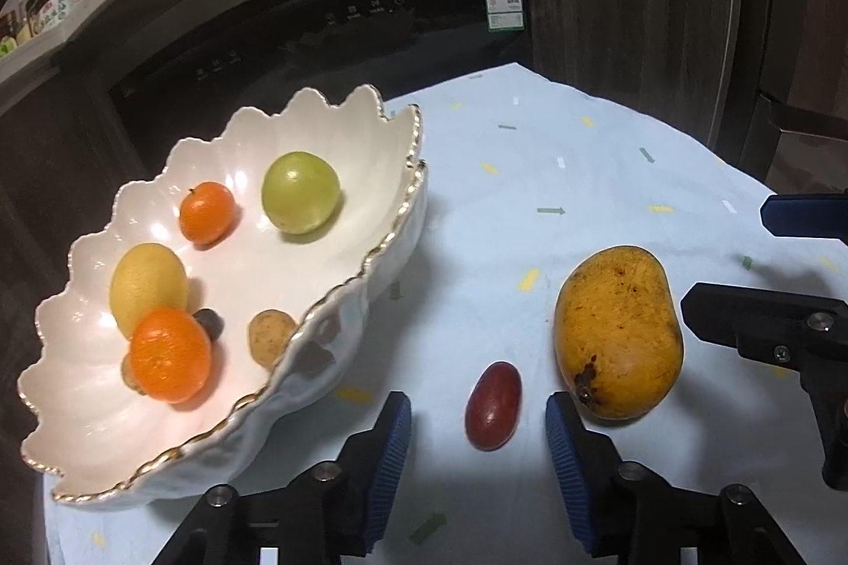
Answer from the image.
Q1. Would you say the scalloped white bowl or the small dark red fruit seen at (494, 401) is farther from the camera?
(A) the scalloped white bowl
(B) the small dark red fruit
A1. (A)

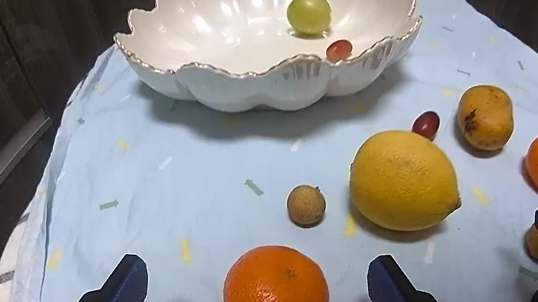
Q2. Would you say the orange seen at (276, 291) or the white scalloped bowl is farther from the camera?
(A) the white scalloped bowl
(B) the orange
A2. (A)

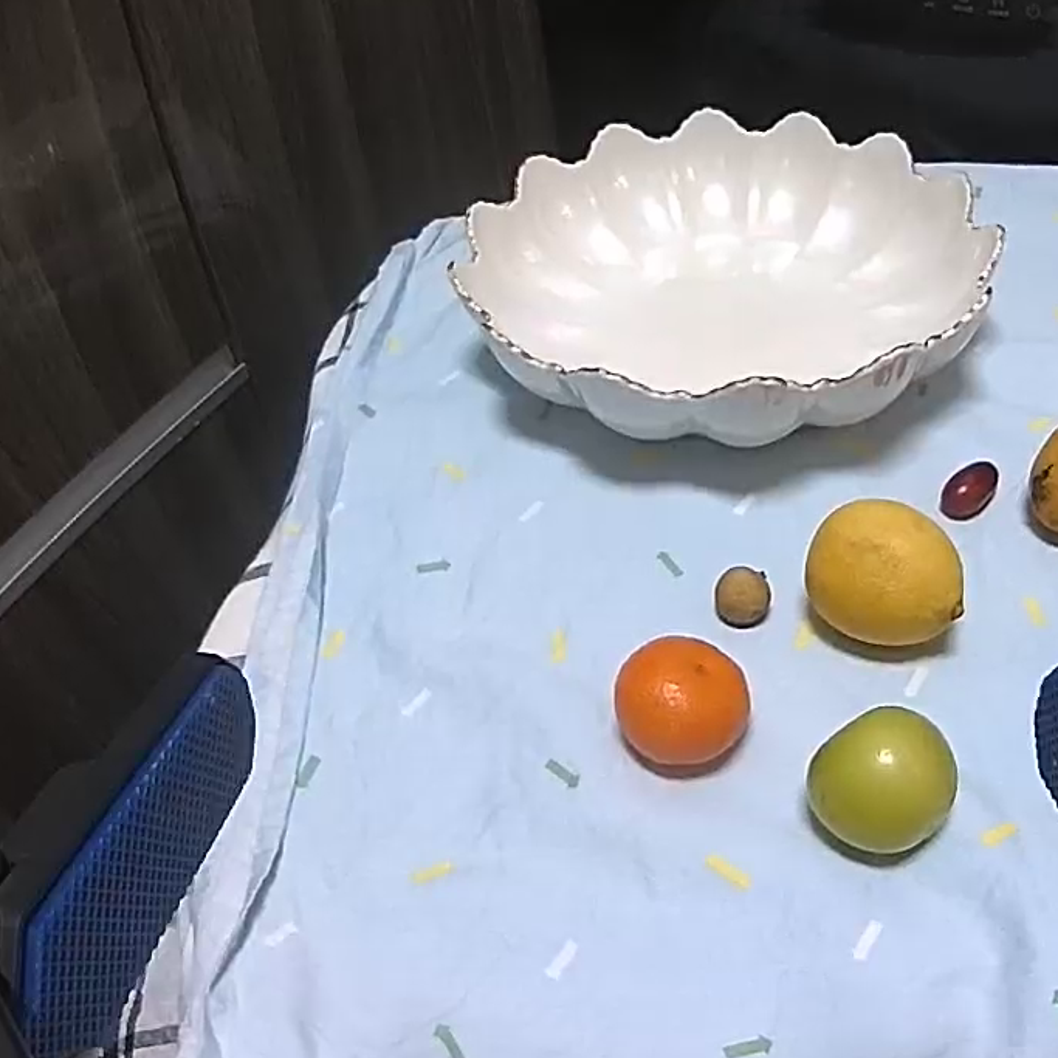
Q3. Would you say the lemon or the white scalloped bowl is farther from the camera?
(A) the white scalloped bowl
(B) the lemon
A3. (A)

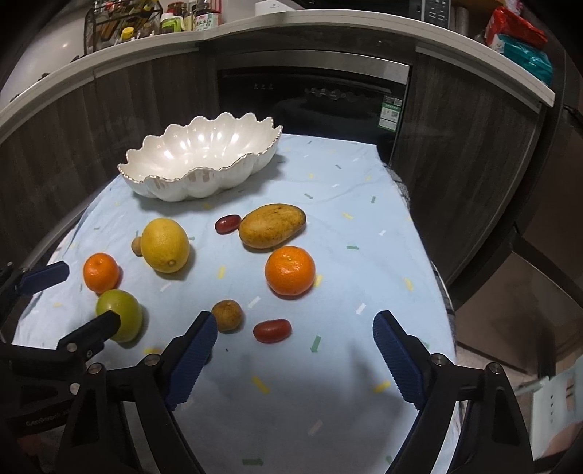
Q4. Would you say the small red oval fruit seen at (268, 331) or the white scalloped bowl is farther from the camera?
(A) the small red oval fruit
(B) the white scalloped bowl
A4. (B)

